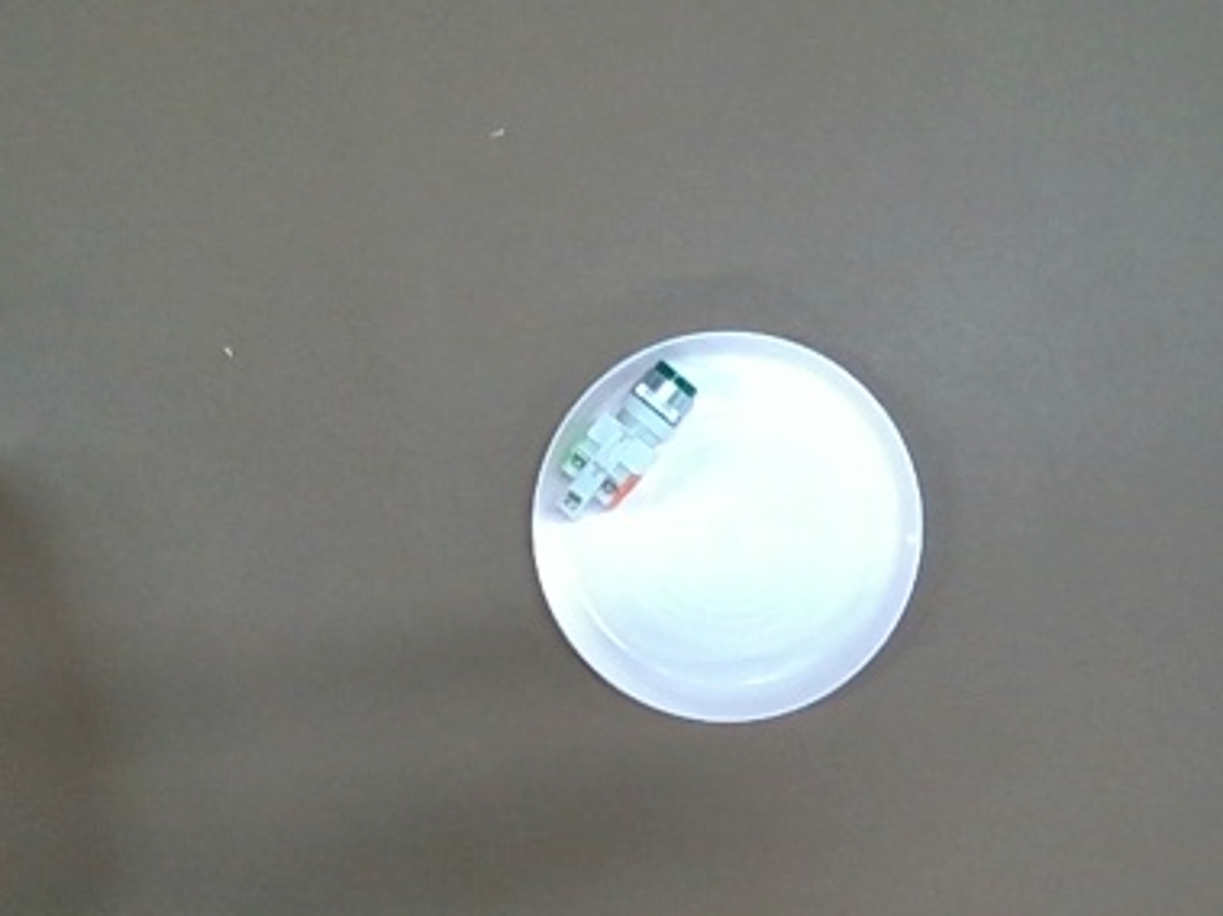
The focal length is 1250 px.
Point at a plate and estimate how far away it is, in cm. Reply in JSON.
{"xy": [747, 582], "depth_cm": 60.8}
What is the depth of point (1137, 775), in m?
0.619
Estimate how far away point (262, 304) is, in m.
0.601
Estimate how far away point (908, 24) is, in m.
0.573
